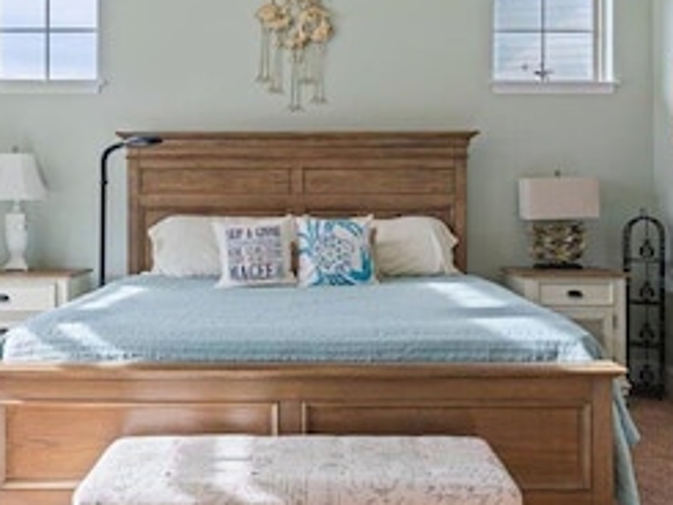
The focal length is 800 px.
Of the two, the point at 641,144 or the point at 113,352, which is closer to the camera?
the point at 113,352

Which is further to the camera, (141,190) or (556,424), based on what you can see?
(141,190)

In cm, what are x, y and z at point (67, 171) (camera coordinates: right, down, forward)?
(-164, -50, 475)

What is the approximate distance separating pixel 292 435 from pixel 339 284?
4.53ft

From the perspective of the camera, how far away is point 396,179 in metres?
4.70

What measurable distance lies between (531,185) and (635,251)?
2.89ft

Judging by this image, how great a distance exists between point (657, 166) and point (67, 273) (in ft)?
11.6

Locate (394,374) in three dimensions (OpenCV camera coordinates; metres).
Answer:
(0.18, 0.38, 2.60)

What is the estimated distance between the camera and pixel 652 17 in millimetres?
4946

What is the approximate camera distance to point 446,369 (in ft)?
8.53

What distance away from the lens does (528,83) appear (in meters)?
4.92

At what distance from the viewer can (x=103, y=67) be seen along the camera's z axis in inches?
186

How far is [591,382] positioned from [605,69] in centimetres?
298

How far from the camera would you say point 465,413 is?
2.62 m

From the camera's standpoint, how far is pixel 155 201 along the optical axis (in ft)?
15.3

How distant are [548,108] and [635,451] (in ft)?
6.96

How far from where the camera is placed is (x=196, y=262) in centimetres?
423

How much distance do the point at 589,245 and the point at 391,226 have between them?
4.53ft

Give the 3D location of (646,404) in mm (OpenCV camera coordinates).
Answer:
(1713, 830, 4648)

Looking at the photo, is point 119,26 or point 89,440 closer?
point 89,440

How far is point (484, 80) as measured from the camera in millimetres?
4907
